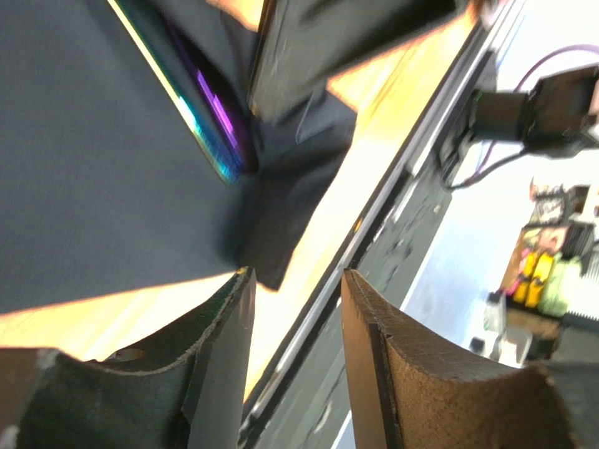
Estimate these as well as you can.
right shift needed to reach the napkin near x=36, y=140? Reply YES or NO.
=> NO
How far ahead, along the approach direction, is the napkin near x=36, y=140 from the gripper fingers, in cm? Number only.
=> 3.7
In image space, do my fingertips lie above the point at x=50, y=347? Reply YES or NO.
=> YES
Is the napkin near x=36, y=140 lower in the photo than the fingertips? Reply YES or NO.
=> NO
